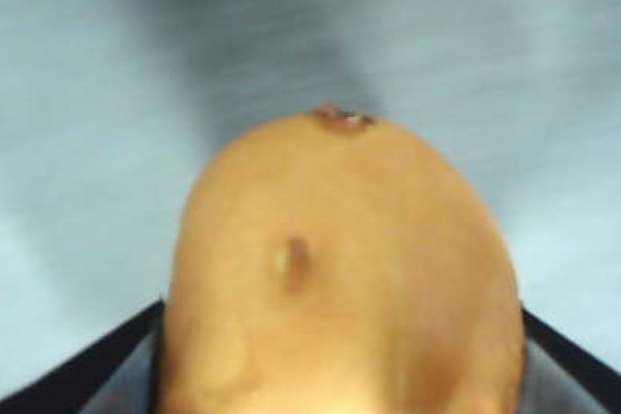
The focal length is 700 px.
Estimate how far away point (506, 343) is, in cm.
10.2
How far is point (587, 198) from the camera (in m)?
0.159
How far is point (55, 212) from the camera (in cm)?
16.5
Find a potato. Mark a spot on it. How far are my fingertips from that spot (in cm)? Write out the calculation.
Where the fingertips would meet: at (343, 318), depth ≈ 13.4 cm
Potato: at (343, 340), depth ≈ 8.7 cm
Forward = object depth - fingertip depth = 8.7 - 13.4 = -4.7 cm
Right of the fingertips ≈ 0.0 cm
Down from the fingertips ≈ -0.6 cm
Distance = √(forward² + right² + down²) = √((-4.7)² + 0.0² + (-0.6)²) = 4.7 cm
